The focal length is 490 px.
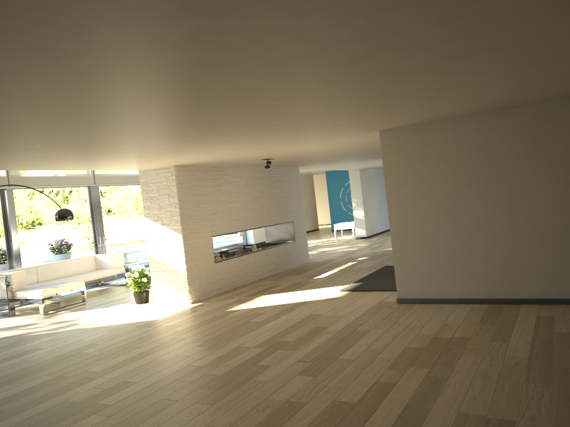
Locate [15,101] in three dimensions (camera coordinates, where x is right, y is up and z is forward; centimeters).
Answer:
(-139, 55, 256)

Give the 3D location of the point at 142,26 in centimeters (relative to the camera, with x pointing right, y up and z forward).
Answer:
(-50, 64, 175)

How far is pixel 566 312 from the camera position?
14.7ft

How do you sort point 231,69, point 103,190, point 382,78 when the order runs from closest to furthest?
point 231,69
point 382,78
point 103,190

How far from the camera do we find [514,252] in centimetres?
492

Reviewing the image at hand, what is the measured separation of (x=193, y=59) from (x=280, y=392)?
2.27 meters

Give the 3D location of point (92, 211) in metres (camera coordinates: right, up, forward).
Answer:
(-4.09, -0.09, 10.50)

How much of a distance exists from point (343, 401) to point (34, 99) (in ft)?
8.16

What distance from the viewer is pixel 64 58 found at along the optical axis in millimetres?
1981

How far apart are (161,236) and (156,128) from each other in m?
3.52

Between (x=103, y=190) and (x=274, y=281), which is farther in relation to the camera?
(x=103, y=190)

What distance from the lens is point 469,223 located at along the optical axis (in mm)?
5113

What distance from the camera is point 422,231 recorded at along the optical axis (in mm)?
5351

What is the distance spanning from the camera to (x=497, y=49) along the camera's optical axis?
2592mm

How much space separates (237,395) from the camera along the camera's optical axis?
3.37m

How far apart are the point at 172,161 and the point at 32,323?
3017mm

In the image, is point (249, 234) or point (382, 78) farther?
point (249, 234)

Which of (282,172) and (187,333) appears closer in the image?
(187,333)

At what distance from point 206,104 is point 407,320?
2.94 m

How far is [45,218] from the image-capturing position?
31.4 feet

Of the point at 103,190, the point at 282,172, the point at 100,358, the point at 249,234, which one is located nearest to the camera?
the point at 100,358

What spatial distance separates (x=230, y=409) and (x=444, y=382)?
139 centimetres

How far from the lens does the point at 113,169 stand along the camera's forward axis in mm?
6465
